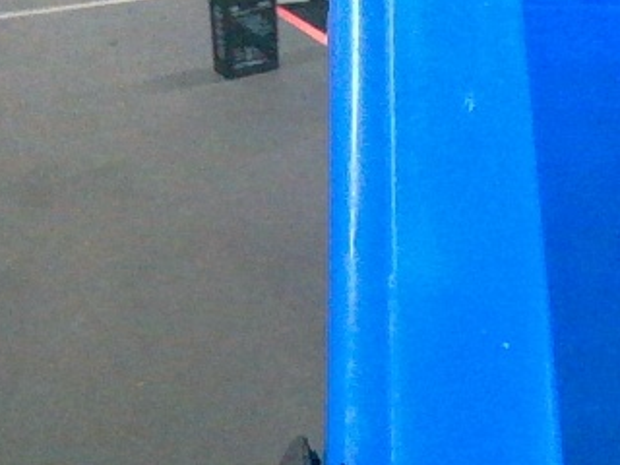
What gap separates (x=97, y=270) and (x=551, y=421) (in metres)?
0.61

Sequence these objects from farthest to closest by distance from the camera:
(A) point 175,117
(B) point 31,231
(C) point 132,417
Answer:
(A) point 175,117, (B) point 31,231, (C) point 132,417

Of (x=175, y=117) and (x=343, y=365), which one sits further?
(x=175, y=117)

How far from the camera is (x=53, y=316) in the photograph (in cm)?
59.1

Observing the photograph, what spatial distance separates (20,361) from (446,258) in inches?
20.54

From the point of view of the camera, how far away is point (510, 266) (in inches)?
2.93

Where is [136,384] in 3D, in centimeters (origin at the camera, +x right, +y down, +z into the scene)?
(-11.4, 10.1, 51.9)

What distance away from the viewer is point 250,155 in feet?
2.70

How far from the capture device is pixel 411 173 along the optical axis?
0.08 m

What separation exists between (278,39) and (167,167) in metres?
0.37

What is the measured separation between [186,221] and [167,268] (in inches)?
3.08

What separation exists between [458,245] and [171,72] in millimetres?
981

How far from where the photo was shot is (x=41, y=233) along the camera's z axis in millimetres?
697

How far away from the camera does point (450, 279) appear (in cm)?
7.4

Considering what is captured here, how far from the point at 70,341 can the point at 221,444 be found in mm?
159

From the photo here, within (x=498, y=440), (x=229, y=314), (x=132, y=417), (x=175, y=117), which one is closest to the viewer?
(x=498, y=440)

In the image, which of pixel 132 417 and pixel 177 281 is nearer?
pixel 132 417

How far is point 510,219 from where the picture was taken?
0.08 m

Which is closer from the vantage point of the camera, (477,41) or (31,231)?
(477,41)

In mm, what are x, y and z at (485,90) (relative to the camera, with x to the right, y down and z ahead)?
(18, -15, 83)

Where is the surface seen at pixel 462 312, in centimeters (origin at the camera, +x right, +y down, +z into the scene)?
(1.4, 0.8, 7.3)

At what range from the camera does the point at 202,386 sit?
20.40 inches

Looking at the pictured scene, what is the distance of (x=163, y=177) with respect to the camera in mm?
790
